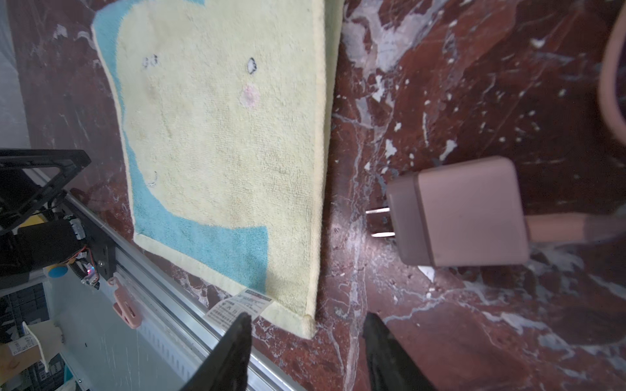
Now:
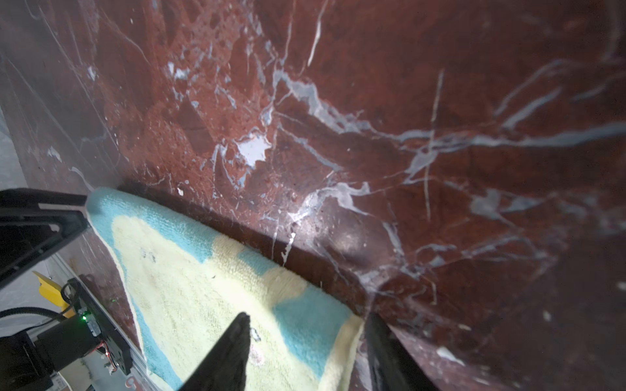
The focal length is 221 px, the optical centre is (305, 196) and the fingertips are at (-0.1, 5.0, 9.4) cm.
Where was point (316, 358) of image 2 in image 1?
out of view
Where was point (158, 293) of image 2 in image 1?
[156, 105]
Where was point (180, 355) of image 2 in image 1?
[173, 175]
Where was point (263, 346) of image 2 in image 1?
[259, 74]
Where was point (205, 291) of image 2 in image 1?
[205, 55]
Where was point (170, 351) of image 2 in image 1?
[163, 177]
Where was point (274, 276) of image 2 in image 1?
out of view
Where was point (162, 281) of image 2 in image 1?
[162, 86]
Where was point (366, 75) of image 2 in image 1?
out of view
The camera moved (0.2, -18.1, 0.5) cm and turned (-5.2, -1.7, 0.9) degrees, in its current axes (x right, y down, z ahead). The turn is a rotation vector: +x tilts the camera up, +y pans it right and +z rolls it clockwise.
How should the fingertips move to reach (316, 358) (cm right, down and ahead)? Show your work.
Same point in image 1: out of view, so can't triangulate
Depth ≈ 8.8 cm
Right of the camera ≈ 0.5 cm
Down from the camera ≈ 6.0 cm
From the fingertips = (right, down, depth) − fingertips = (0.5, 6.0, 8.8) − (-0.1, 5.0, 9.4) = (0.6, 1.0, -0.6) cm
Between the fingers? yes
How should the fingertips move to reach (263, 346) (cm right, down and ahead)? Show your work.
Same point in image 1: (259, 74)
Lens distortion: small
With the camera's turn undone = (259, 74) rotated by (5.2, 1.7, -0.9) degrees = (261, 48)
Shift in y = 48 − 346 = -298 px
Pixels from centre = 48 − 196 = -148 px
Depth = (focal length × move down − pixels from centre × move ahead) / shift = (221 × (-18.1) − (-148) × 0.5) / (-298) = (-4000.1 − (-74)) / (-298) = -3926.1 / (-298) = 13.2 cm
Right of the camera ≈ -2.5 cm
Down from the camera ≈ 8.4 cm
From the fingertips = (right, down, depth) − fingertips = (-2.5, 8.4, 13.2) − (-0.1, 5.0, 9.4) = (-2.4, 3.4, 3.8) cm
Between the fingers? no
